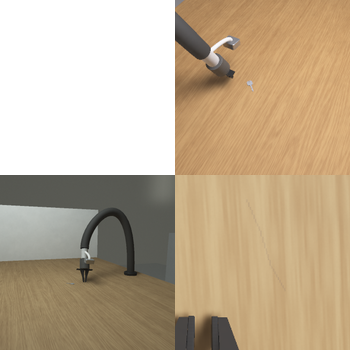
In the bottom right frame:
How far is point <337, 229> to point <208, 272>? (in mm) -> 52
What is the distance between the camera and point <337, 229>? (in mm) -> 133
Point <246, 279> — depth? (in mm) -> 127
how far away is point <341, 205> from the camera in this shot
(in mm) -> 132
